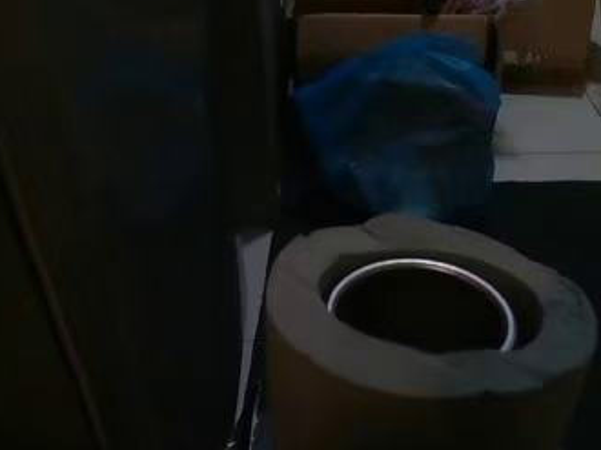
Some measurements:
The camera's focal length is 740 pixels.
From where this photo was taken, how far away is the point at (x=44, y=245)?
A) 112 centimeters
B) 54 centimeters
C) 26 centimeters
B

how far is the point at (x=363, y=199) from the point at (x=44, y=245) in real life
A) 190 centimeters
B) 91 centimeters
B

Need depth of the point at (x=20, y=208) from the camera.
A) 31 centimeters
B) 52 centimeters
B

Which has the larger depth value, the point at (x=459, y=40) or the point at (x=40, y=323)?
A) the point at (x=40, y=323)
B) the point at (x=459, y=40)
B

